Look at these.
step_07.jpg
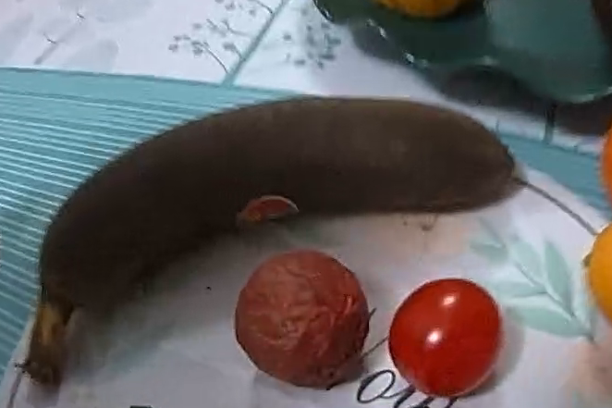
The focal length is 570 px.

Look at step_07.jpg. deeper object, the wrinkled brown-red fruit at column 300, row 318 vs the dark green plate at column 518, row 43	dark green plate
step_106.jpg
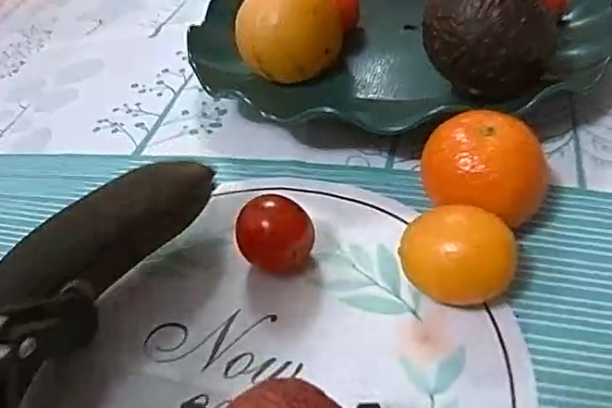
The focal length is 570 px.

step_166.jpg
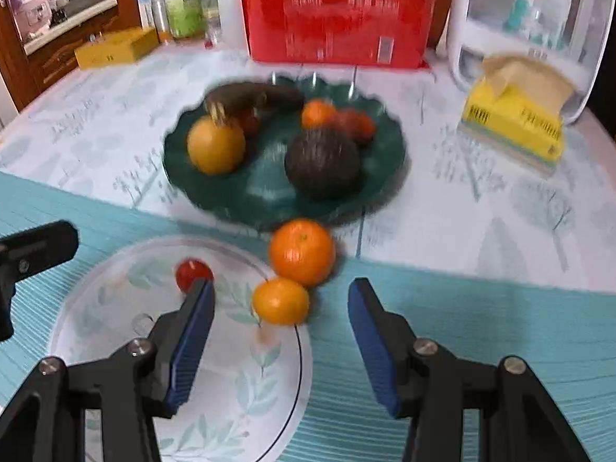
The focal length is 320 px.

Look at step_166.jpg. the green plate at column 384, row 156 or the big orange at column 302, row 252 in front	big orange
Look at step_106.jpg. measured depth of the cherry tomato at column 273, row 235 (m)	0.190
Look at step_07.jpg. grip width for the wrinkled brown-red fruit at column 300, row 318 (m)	0.032
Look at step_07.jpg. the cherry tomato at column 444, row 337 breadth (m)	0.027
